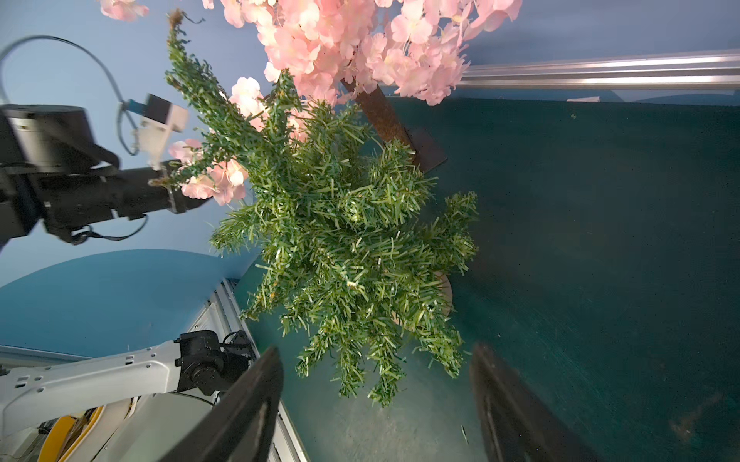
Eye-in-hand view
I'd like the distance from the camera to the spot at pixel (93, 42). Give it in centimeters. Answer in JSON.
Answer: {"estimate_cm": 49.6}
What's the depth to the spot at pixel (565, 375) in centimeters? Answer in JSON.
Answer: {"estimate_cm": 30.7}
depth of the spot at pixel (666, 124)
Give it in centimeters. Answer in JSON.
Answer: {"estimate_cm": 37.8}
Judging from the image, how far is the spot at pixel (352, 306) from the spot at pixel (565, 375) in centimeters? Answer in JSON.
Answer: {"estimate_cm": 27.7}
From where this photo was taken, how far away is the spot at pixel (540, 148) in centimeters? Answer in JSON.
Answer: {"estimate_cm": 46.6}
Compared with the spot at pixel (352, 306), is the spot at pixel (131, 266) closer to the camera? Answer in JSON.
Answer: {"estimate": false}
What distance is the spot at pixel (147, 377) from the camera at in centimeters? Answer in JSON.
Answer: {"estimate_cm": 42.4}
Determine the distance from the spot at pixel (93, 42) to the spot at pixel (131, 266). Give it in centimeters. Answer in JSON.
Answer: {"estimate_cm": 46.0}
